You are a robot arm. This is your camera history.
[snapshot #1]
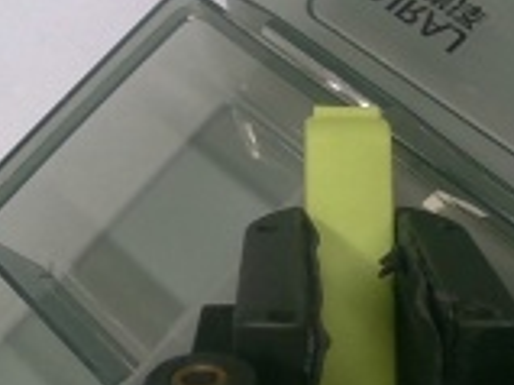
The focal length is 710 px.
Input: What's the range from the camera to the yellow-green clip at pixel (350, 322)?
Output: 8.9 cm
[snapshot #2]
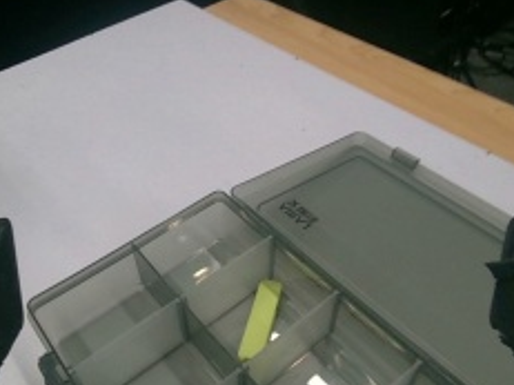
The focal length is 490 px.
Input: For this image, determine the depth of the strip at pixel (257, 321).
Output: 26.8 cm
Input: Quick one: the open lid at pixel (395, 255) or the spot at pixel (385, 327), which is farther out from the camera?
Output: the open lid at pixel (395, 255)
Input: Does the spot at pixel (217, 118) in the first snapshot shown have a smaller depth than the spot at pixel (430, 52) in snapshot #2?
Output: yes
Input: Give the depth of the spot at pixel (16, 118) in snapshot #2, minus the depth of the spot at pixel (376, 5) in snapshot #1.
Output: 26.0 cm
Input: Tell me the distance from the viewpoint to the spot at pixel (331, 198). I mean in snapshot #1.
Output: 9.1 cm
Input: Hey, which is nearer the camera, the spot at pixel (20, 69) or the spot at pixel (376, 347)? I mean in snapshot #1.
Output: the spot at pixel (376, 347)
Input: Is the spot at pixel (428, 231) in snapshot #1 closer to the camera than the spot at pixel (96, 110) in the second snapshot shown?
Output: yes
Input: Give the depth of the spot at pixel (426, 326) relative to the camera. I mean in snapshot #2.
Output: 27.2 cm
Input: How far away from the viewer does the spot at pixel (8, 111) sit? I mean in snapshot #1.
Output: 19.2 cm
